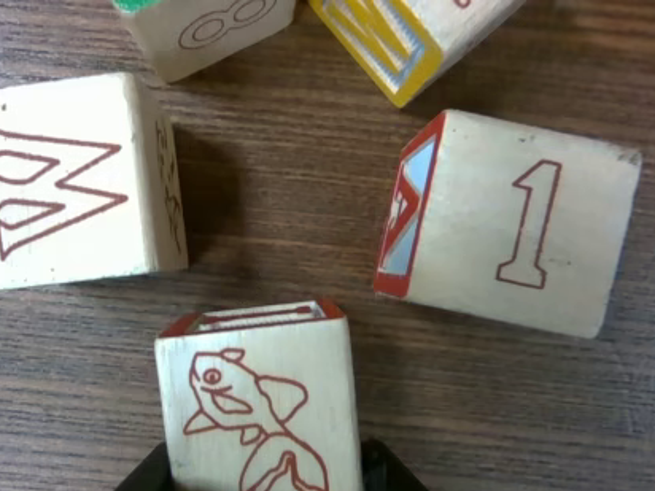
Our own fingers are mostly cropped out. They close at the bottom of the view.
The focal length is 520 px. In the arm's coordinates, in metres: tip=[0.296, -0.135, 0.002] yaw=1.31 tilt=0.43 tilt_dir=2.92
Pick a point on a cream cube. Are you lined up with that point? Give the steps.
Cream cube: at (65, 150)
Where the gripper would land: (267, 470)
Gap right in the picture ≈ -0.030 m
Gap up in the picture ≈ 0.054 m
Picture right, in the arm's axes = (cos(yaw), sin(yaw)) = (cos(1.31), sin(1.31)) = (0.258, 0.966)
Picture up, in the arm's axes = (-sin(yaw), cos(yaw)) = (-0.966, 0.258)
Move = gap right × picture right + gap up × picture up = -0.030 × (0.258, 0.966) + 0.054 × (-0.966, 0.258) = (-0.060, -0.015) m
New position = tip + move = (0.296, -0.135) + (-0.060, -0.015) = (0.236, -0.150) m
Distance to move = √((-0.060)² + (-0.015)²) = 0.062 m
Lined up (within 0.02 m)? 0.062 ≥ 0.02, so no
